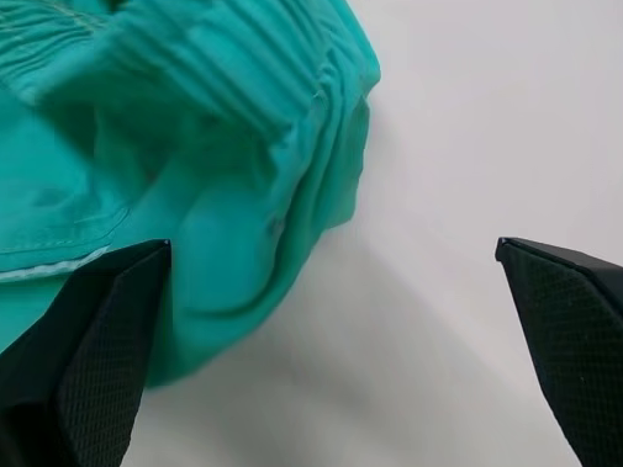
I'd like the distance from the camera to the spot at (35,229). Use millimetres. 101 mm
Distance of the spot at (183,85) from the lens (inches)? 2.7 in
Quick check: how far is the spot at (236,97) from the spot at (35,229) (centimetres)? 6.0 cm
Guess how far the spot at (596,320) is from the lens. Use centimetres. 7.4 cm
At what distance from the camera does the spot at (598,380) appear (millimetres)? 74 mm
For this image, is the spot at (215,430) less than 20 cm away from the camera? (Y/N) Y
